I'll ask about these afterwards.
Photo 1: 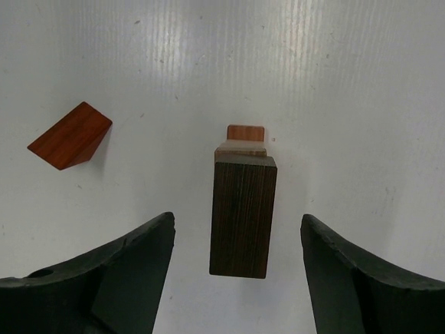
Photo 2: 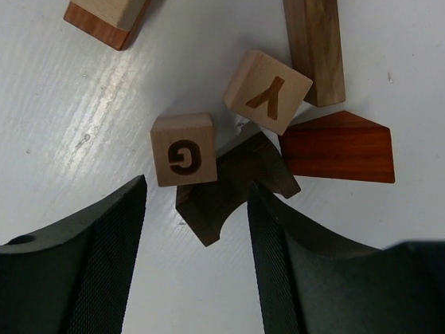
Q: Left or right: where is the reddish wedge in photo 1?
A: left
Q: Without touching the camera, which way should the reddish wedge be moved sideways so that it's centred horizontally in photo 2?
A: left
